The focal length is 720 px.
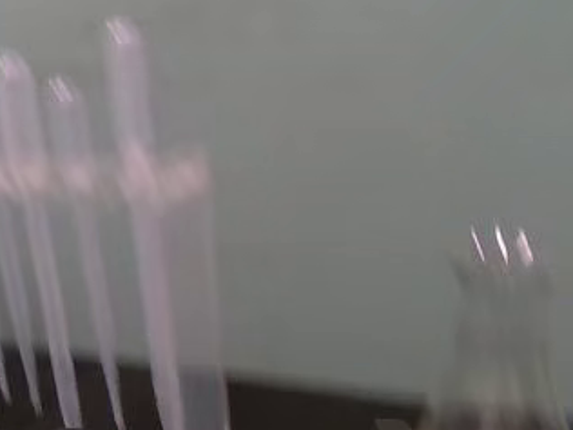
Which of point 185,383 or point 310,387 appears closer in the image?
point 185,383

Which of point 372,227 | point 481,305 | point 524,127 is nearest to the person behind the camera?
point 481,305

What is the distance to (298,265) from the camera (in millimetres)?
727

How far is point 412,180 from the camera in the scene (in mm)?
664

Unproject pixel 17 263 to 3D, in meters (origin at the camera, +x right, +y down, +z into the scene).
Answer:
(-0.120, 0.022, 0.308)

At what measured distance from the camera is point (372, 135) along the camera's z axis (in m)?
0.665

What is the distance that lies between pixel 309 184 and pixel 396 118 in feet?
0.340

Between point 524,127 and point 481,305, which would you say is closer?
point 481,305

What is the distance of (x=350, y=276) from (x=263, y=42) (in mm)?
241

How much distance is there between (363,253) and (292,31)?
0.719ft

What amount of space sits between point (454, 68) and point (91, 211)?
0.424 m

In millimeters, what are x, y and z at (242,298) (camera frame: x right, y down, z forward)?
(-48, 88, 760)

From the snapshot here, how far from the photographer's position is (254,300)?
756 millimetres

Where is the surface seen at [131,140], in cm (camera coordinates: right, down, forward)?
(-6.0, -2.9, 27.2)

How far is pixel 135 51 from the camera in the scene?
0.858 feet

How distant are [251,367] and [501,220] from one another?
0.308 meters

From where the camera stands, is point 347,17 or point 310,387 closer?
point 310,387

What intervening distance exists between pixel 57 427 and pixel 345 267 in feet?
1.180

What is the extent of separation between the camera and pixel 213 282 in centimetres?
31.0

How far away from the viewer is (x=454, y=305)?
27.21 inches

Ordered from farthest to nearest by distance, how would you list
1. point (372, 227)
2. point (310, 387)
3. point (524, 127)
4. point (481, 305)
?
point (372, 227) > point (524, 127) > point (310, 387) > point (481, 305)

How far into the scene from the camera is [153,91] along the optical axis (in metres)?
0.710

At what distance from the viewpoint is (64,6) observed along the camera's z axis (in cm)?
70.4
